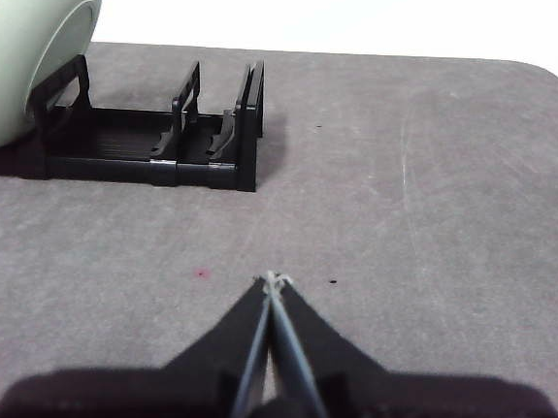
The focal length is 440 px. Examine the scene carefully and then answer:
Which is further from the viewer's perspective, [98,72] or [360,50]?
[360,50]

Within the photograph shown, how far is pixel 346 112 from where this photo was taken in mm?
521

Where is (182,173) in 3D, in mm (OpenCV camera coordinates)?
(-82, -31, 374)

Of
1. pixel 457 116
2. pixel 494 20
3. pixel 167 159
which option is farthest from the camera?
pixel 494 20

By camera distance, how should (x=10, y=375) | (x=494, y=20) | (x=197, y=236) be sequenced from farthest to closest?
(x=494, y=20) > (x=197, y=236) > (x=10, y=375)

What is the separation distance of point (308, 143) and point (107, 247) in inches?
9.10

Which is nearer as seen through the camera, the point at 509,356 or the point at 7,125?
the point at 509,356

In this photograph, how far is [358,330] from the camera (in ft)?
0.86

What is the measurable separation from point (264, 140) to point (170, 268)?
0.20 meters

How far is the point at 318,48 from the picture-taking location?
0.71 metres

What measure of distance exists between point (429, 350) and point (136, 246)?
204 millimetres

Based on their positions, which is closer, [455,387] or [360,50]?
[455,387]

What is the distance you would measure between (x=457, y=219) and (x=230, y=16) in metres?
0.50

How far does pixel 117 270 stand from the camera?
292mm

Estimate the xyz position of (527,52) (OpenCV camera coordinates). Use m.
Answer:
(0.395, -0.249, 0.698)

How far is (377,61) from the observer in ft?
2.25

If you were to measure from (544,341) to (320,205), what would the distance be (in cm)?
17.9

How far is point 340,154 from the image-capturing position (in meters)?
0.44

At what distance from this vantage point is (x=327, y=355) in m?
0.09

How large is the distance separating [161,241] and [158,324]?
0.245 feet

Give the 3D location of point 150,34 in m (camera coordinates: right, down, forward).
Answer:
(-0.206, -0.281, 0.701)

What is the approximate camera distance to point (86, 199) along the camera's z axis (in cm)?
35.6

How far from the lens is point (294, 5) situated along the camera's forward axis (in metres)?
0.67
